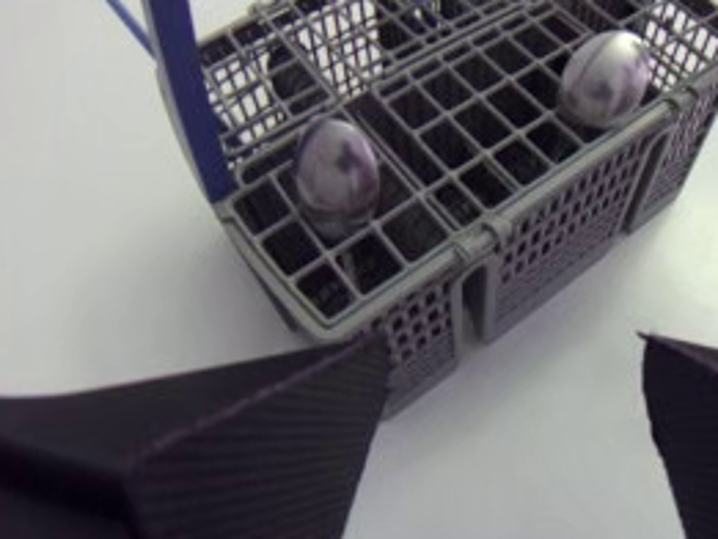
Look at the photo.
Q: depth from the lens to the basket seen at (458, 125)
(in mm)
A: 207mm or so.
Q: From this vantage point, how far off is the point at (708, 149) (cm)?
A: 32.6cm.
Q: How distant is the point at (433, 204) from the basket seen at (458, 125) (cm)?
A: Just about 3.3cm.
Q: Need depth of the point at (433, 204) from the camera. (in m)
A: 0.195m.
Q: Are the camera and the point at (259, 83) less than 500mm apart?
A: yep
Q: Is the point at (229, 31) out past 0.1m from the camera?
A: yep
